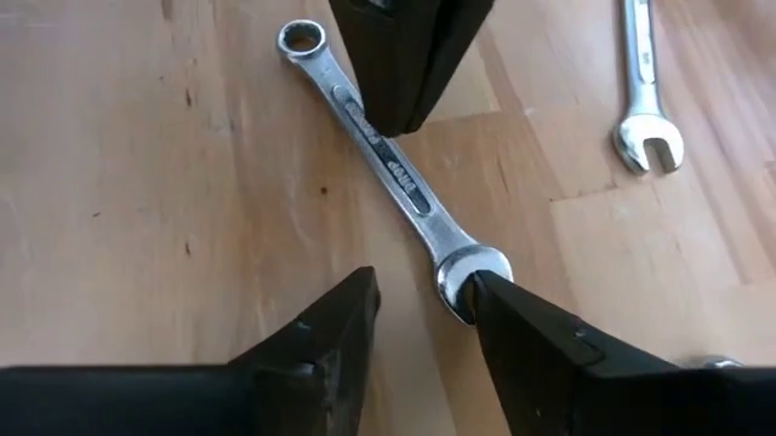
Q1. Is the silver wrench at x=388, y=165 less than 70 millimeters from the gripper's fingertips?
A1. yes

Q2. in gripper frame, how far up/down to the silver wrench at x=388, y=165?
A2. up 32 millimeters

